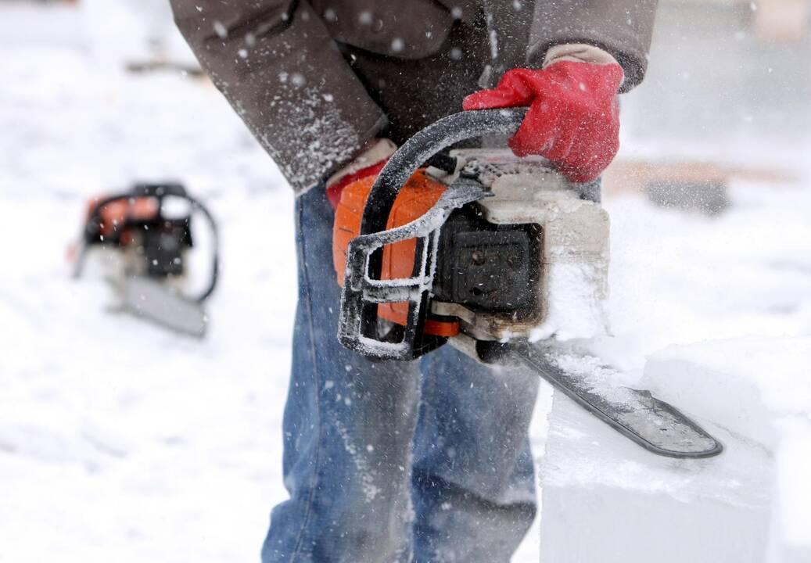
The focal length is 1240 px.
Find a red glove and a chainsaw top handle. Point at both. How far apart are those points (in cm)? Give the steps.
Red glove: pixel (563, 114), depth ≈ 106.4 cm
Chainsaw top handle: pixel (426, 151), depth ≈ 107.3 cm
Gap across the image ≈ 12.1 cm
Depth gap = 107.3 − 106.4 = 0.9 cm
Total distance = √(gap across the image² + depth gap²) = √(12.1² + 0.9²) = 12.1 cm
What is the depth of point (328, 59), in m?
1.242
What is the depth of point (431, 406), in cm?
135.8
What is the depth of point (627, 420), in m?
1.015
